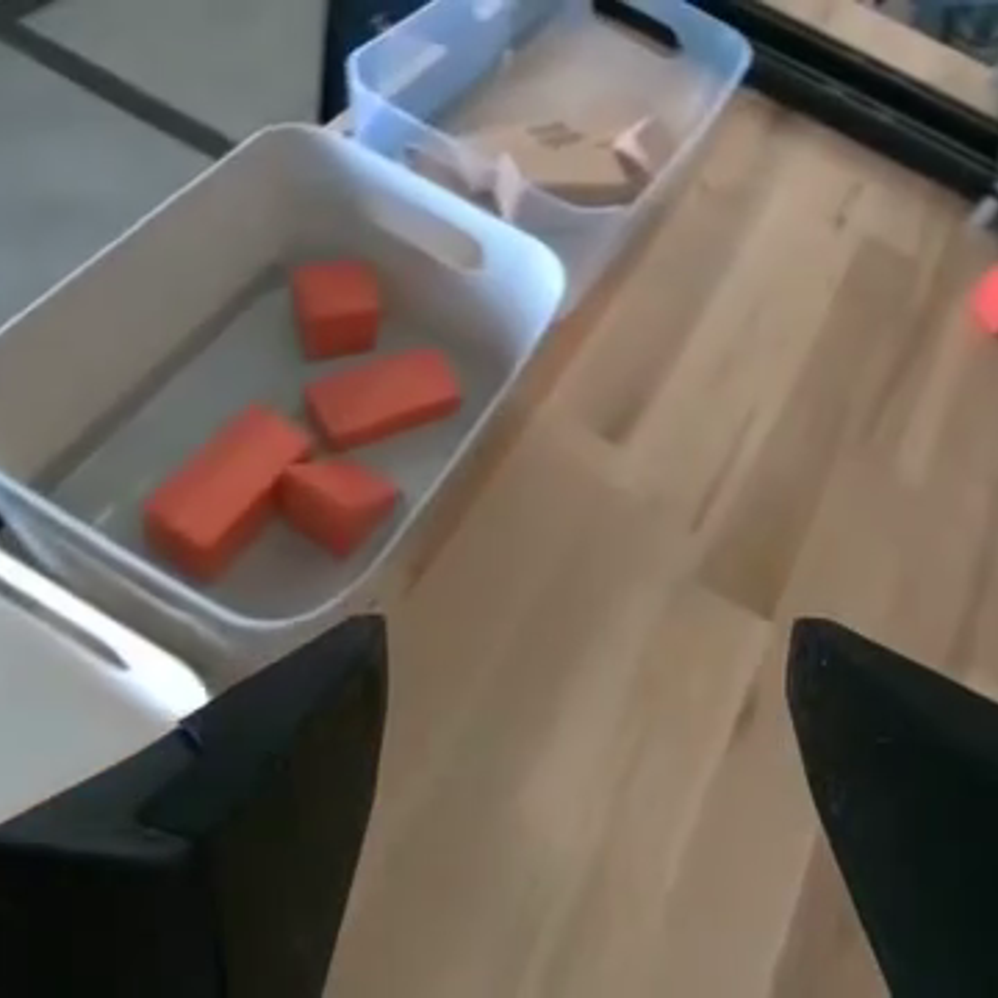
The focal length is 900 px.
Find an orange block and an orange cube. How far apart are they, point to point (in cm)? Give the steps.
Orange block: at (212, 508), depth ≈ 31.3 cm
Orange cube: at (339, 497), depth ≈ 31.5 cm
Gap in the image plane ≈ 4.4 cm
Depth gap = 31.5 - 31.3 = 0.2 cm
Straight-line distance = √(gap in the image plane² + depth gap²) = √(4.4² + 0.2²) = 4.4 cm
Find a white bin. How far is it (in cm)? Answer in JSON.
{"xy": [156, 345], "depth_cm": 36.0}
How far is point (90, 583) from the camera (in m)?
0.293
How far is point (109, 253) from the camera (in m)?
0.311
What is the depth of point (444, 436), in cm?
37.9
